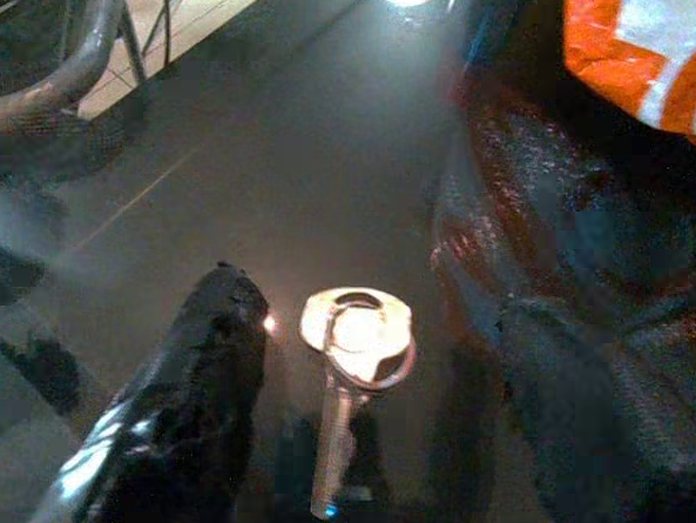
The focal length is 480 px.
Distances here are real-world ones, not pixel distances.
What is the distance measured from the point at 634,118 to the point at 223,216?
0.510 ft

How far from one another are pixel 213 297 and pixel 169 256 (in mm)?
115

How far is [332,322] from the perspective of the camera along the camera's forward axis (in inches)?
4.80

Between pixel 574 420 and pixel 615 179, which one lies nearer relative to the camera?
pixel 574 420

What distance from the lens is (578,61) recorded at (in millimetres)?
147

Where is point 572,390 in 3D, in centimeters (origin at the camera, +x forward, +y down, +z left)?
(7.5, 2.0, -3.6)

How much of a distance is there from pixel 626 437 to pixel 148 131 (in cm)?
21.7

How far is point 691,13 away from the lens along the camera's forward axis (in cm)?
11.9

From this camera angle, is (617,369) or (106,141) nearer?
(617,369)

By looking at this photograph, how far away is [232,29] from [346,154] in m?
0.096

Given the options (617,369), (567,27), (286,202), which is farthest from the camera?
(286,202)

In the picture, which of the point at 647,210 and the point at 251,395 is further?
the point at 647,210

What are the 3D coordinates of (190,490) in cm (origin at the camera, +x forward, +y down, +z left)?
(6.3, 3.1, 2.1)

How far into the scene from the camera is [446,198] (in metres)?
0.195

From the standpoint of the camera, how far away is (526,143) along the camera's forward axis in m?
0.182

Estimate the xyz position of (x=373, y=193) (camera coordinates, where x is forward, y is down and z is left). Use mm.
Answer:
(200, -29, -11)

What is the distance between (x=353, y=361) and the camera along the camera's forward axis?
119 millimetres

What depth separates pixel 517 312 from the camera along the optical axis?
0.095m

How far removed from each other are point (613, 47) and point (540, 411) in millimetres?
115

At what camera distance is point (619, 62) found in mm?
138

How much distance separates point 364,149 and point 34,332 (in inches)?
5.86

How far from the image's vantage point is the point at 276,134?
214 millimetres

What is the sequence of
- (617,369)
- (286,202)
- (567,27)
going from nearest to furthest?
(617,369) → (567,27) → (286,202)
